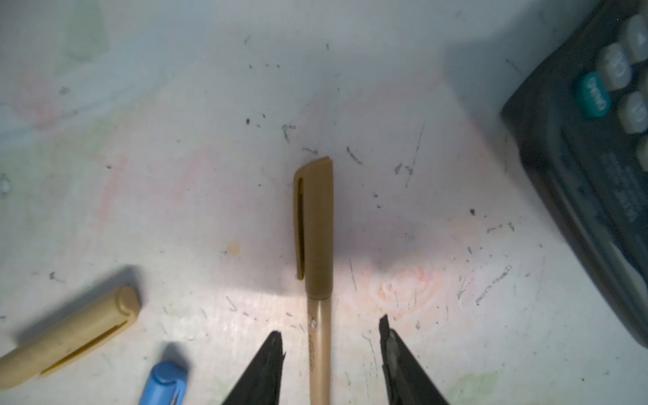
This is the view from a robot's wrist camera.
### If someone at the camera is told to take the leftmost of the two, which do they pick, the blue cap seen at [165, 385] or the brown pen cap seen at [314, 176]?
The blue cap

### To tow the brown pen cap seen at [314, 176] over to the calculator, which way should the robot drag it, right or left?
Right

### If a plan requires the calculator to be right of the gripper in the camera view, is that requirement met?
Yes

